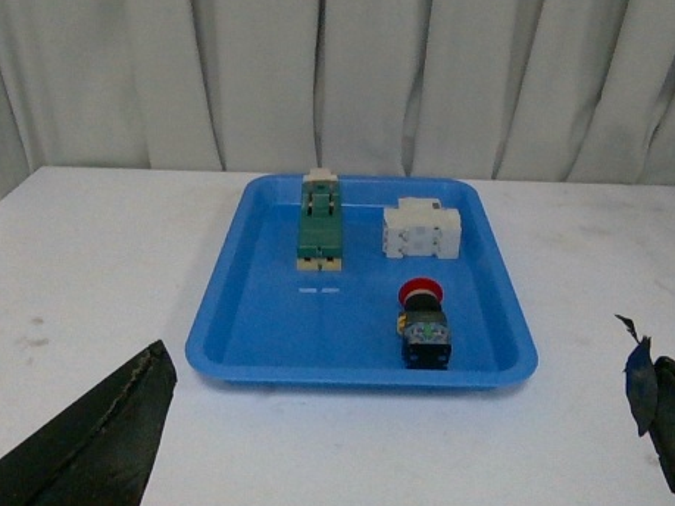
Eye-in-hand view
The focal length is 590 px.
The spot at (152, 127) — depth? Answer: 716 mm
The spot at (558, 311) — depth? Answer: 536 mm
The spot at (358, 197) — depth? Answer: 692 mm
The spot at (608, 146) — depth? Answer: 709 mm
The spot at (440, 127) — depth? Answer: 701 mm
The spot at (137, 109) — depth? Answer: 716 mm
